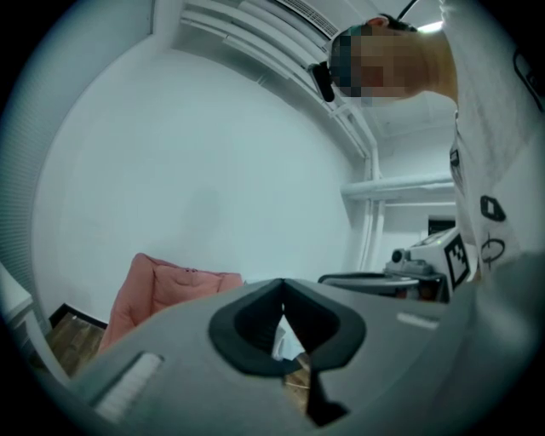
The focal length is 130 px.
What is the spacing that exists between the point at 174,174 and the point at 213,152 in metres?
0.359

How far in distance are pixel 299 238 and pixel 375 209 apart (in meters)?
1.484

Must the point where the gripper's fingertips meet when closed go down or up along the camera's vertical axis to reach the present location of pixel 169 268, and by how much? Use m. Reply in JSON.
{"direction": "down", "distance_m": 0.276}

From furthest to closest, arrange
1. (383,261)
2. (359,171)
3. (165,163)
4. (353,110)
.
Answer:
(359,171) → (383,261) → (353,110) → (165,163)

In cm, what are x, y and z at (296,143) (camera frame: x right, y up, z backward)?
(23.0, 91.2, -145.4)

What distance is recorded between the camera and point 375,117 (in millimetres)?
1537

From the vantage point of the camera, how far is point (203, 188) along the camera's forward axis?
91.5cm

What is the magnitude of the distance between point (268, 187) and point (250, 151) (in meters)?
0.397

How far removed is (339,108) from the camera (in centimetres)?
129.3

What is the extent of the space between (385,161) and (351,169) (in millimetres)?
662

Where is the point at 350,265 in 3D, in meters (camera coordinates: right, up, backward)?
(1.292, -0.871, -2.041)

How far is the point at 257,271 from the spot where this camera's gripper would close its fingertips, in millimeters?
1207

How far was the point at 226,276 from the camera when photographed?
0.824 metres

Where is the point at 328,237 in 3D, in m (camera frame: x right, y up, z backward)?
(0.740, -0.302, -1.810)

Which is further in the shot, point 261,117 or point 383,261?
point 383,261

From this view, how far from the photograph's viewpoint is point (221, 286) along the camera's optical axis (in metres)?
0.741

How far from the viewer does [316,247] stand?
1666 mm

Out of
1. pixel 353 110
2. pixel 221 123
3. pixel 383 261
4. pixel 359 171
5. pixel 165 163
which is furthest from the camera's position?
pixel 359 171

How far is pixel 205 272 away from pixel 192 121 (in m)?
1.246

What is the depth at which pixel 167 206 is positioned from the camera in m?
0.766

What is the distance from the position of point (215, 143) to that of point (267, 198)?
69.5cm

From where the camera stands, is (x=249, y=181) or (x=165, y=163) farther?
(x=249, y=181)

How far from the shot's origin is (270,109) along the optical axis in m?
1.234

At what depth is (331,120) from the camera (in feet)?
6.226

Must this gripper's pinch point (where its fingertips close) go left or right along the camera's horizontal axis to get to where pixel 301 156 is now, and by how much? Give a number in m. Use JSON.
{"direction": "right", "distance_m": 0.288}

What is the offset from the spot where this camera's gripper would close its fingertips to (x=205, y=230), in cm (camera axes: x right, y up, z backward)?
(-58.3, -5.4, -82.4)

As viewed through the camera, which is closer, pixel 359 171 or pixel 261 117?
pixel 261 117
